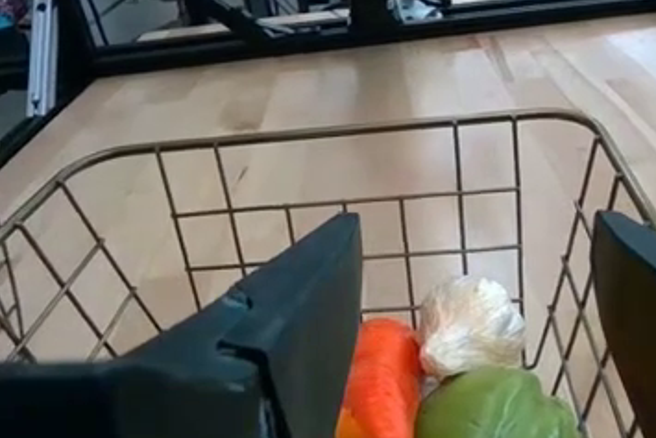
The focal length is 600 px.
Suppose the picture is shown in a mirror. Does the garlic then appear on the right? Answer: no
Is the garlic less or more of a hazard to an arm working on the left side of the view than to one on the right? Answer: less
